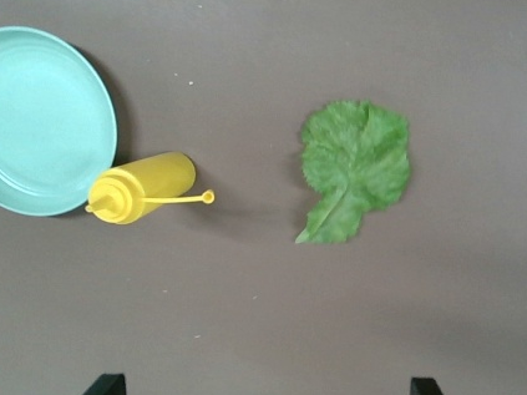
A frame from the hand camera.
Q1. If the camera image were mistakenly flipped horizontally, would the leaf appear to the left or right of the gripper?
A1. Left

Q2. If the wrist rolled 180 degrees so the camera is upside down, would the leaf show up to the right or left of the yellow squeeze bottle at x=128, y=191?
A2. Left

